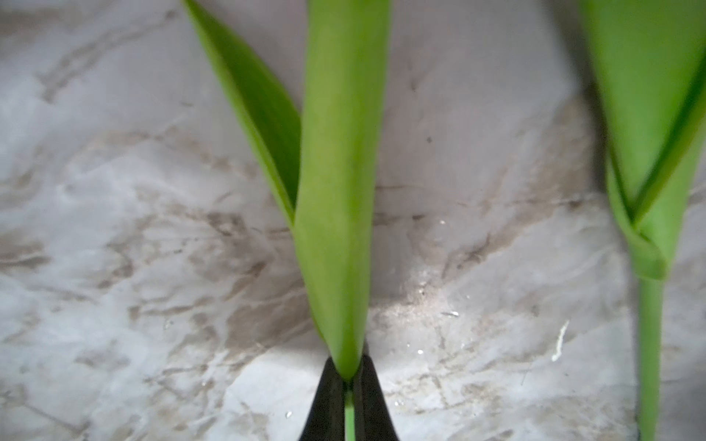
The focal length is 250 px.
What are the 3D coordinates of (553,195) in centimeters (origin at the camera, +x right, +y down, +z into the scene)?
(5.8, -0.9, 6.9)

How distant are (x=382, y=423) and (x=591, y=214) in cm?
8.0

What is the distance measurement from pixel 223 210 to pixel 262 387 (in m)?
0.067

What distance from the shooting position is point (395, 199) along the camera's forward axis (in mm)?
70

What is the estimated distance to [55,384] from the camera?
0.095 metres

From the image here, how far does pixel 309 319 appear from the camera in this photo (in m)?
0.084

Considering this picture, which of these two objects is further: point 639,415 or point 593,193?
point 639,415

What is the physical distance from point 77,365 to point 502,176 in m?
0.157

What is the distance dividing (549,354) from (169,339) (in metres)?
0.136

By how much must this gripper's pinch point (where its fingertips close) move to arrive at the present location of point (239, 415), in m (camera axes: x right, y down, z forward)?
(-0.044, 0.020, 0.006)

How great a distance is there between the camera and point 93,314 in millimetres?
83

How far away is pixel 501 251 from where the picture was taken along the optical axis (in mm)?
75

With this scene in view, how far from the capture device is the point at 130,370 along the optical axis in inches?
3.63

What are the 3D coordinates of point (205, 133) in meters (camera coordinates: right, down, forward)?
(-0.037, -0.023, 0.064)

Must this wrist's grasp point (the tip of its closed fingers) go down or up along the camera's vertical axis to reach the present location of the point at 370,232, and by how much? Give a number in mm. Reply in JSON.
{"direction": "up", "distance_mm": 50}

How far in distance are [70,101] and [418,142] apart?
87mm

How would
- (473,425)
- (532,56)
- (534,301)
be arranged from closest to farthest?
(532,56), (534,301), (473,425)

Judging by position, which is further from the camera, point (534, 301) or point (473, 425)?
point (473, 425)

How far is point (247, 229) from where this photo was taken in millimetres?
73

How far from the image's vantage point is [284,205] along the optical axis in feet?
0.228

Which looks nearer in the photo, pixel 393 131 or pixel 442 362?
pixel 393 131

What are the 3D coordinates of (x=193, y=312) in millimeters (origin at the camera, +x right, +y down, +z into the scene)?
(-52, 26, 83)

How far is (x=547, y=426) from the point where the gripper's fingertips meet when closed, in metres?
0.088

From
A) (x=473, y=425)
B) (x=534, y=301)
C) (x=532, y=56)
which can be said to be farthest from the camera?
(x=473, y=425)

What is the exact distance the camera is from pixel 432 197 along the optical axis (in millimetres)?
70

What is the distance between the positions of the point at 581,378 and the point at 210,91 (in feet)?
0.502

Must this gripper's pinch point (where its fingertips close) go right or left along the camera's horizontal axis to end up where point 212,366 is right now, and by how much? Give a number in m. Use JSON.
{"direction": "left", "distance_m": 0.051}
